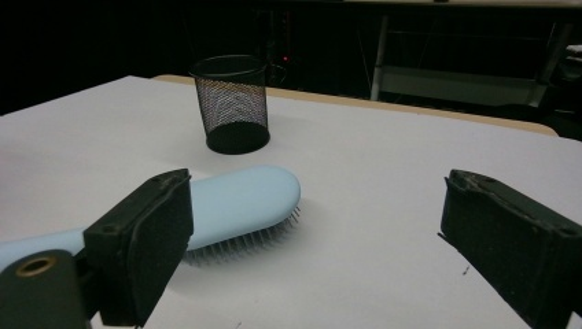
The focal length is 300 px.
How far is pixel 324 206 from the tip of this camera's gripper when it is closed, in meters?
0.17

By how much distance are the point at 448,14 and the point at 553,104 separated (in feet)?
2.94

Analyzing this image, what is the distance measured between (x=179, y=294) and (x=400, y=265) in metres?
0.16

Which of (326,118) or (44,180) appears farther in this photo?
(326,118)

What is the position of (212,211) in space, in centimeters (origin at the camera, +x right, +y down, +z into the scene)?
(-5.7, 3.5, 21.5)

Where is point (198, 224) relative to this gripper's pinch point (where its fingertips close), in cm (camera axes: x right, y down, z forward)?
(-7.3, 3.6, 9.6)

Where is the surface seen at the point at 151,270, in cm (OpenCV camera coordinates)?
(-3.3, 2.5, 7.0)

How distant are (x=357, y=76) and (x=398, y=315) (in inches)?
73.81

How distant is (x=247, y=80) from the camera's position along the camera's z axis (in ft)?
1.06

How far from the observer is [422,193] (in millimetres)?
294

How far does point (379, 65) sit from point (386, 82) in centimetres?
13.0

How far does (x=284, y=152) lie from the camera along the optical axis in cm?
36.3

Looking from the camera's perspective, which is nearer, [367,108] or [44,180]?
[44,180]

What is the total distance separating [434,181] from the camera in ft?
1.02

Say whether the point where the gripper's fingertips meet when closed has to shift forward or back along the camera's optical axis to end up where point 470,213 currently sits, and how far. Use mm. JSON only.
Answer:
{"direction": "back", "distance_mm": 32}

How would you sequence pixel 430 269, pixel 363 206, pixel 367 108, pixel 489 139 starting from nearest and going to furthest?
pixel 430 269 → pixel 363 206 → pixel 489 139 → pixel 367 108

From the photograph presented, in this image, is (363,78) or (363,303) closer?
(363,303)

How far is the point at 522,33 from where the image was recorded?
1.54 m

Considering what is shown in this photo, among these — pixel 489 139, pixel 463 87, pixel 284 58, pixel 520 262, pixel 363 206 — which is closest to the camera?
pixel 520 262

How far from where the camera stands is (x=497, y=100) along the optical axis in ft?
4.92

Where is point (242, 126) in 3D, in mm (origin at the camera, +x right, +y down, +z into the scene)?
(-56, -43, 347)

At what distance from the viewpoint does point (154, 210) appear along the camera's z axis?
71 millimetres

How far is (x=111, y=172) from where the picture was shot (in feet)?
1.09

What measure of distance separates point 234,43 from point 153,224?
184.0 cm

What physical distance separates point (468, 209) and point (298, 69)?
6.177 feet

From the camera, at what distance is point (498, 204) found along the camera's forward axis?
7.0cm

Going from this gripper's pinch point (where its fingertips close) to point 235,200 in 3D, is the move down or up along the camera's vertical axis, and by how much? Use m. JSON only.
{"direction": "down", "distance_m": 0.021}
